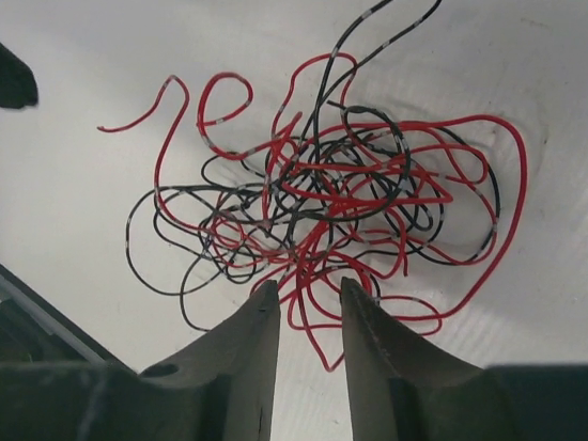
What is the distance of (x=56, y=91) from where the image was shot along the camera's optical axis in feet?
0.935

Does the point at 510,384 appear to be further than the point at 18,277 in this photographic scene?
No

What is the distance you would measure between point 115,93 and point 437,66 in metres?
0.187

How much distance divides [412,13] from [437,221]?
81 millimetres

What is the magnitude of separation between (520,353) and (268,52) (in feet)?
0.554

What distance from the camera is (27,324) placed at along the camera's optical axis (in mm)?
362

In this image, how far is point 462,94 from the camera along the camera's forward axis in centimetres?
15.4

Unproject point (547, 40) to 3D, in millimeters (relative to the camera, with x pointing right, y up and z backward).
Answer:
(85, 61, -137)

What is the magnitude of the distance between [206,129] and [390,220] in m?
0.109

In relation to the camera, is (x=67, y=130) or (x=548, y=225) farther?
(x=67, y=130)

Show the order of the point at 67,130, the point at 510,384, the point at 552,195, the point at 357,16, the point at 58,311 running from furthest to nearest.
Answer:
1. the point at 58,311
2. the point at 67,130
3. the point at 357,16
4. the point at 552,195
5. the point at 510,384

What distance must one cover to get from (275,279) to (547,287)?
0.124m

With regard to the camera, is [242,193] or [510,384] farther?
[242,193]

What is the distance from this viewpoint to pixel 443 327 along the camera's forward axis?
6.84 inches

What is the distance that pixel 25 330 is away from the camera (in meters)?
0.362

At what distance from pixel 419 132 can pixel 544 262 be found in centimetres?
6.8

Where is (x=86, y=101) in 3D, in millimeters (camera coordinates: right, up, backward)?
(-131, 74, -270)

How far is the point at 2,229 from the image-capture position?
1.181 ft

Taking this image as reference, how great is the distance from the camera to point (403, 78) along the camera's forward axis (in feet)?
0.541

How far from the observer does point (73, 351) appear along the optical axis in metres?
0.338

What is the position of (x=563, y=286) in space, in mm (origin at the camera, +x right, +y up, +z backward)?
(99, -24, -147)

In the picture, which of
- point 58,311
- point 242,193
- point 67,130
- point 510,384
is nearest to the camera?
point 510,384

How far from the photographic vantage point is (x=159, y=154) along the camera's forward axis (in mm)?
244
